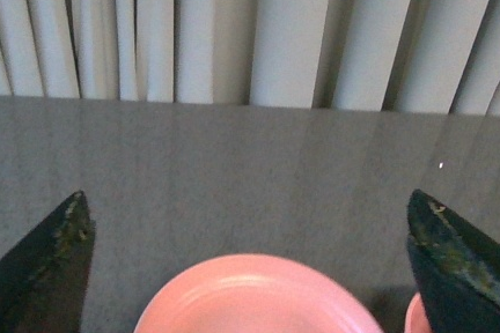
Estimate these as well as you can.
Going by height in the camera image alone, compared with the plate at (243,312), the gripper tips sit higher.
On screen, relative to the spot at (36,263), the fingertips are higher.
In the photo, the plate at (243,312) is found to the right of the gripper.
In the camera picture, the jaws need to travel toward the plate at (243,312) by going down.
